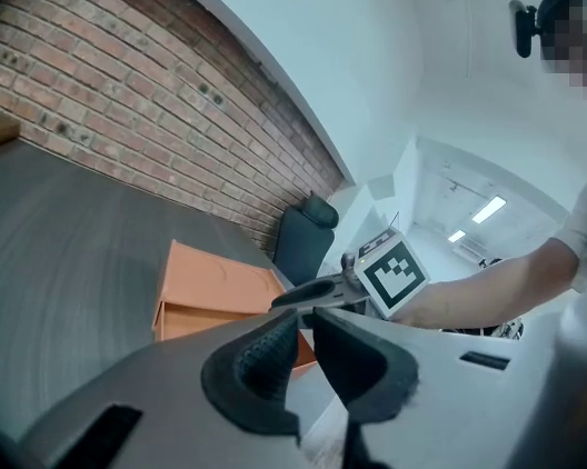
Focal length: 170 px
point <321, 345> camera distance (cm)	10
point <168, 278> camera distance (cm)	20
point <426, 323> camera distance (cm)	16
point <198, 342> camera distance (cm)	6
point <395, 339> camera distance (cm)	6
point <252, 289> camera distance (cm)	32
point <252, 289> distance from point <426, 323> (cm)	29
